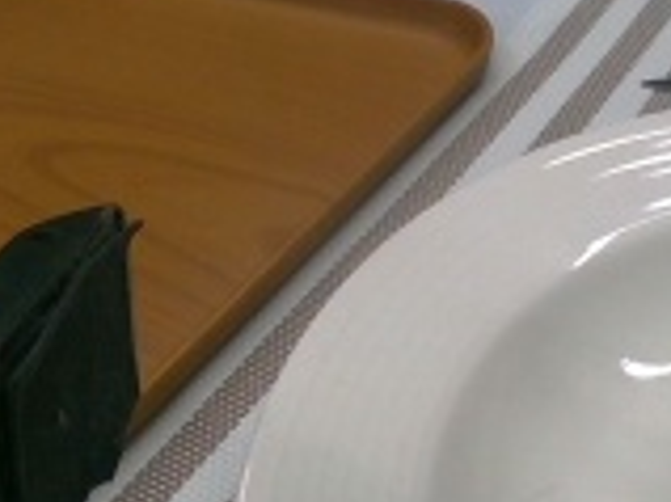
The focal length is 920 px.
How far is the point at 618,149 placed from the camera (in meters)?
0.20

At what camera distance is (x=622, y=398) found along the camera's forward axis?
7.14 inches

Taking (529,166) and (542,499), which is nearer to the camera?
(542,499)

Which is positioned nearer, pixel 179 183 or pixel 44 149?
pixel 179 183

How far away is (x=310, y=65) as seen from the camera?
31.9 cm

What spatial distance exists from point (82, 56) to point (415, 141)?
5.84 inches

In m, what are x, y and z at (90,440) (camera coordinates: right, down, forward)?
(-0.023, 0.018, 0.088)

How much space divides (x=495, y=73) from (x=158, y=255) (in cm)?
12.8

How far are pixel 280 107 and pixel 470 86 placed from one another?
2.44 inches

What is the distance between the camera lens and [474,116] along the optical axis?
0.28 m

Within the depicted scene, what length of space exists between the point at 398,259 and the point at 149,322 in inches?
2.94

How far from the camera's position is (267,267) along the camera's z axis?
22.9 cm

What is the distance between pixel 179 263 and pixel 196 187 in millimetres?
34

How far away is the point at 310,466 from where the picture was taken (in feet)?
0.50

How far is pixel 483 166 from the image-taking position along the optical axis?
0.26 meters

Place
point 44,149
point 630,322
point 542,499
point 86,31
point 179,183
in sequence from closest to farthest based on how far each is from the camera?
1. point 542,499
2. point 630,322
3. point 179,183
4. point 44,149
5. point 86,31

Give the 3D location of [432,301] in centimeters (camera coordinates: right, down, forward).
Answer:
(1.9, 1.0, 18.1)

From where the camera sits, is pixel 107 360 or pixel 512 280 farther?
pixel 512 280

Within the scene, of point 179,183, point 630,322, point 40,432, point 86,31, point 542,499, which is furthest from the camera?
point 86,31

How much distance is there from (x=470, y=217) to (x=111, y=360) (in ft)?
0.38

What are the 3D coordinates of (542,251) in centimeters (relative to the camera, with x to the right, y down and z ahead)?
(4.3, 0.0, 19.0)

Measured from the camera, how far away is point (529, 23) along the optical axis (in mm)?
325

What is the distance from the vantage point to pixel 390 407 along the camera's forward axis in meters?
0.16
